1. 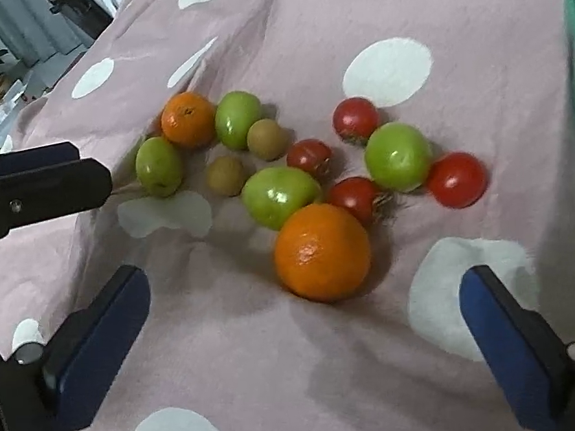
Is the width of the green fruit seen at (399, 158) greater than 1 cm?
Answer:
Yes.
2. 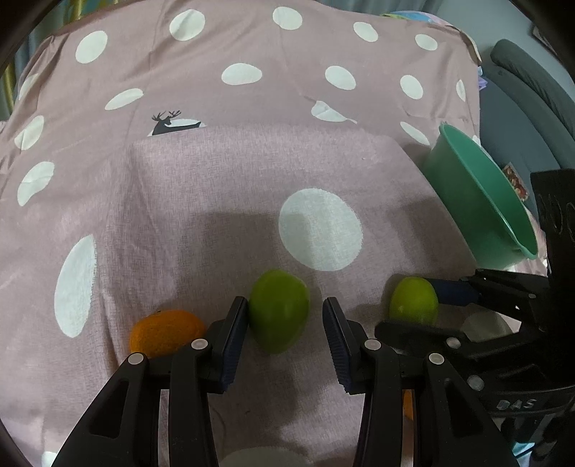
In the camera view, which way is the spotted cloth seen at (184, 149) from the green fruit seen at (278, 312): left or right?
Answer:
Left.
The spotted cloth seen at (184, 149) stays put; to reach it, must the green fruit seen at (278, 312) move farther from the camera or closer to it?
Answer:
Farther.
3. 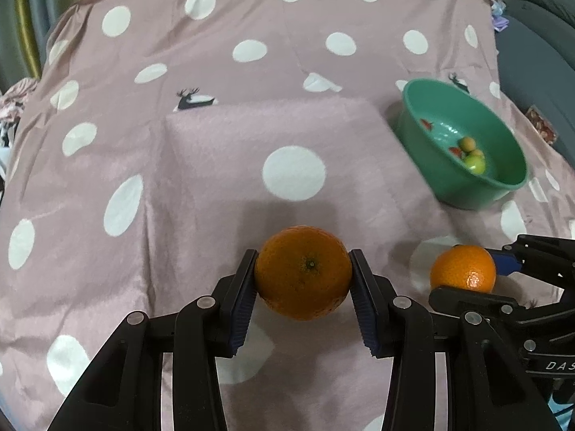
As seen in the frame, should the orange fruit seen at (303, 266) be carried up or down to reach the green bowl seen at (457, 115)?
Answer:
Up.
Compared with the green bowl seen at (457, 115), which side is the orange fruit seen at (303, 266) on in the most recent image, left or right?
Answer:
Left.
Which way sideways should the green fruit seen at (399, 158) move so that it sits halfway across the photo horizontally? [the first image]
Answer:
Left.
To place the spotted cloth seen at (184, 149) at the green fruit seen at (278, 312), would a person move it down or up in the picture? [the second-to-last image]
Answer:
Down.
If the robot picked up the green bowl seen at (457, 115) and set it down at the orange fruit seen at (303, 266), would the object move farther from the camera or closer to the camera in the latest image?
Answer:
Closer.
